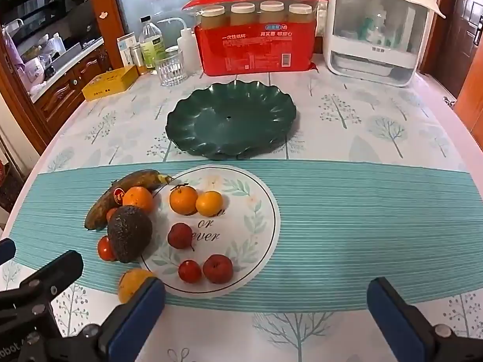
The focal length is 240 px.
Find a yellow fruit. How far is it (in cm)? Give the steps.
Position in the image: (209, 203)
Opposite edges: (195, 203), (223, 203)
Size in pixels = 223 - 195 = 28 px
Actual size: about 3.6 cm
Depth = focal length * actual size / size in pixels = 240 * 3.6 / 28 = 30.9 cm
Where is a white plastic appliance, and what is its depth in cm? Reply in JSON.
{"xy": [375, 15], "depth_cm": 39.8}
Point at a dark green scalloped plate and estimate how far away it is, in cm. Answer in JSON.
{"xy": [236, 120], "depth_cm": 42.5}
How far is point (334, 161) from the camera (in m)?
0.370
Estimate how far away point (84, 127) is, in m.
0.476
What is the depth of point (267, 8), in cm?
40.2
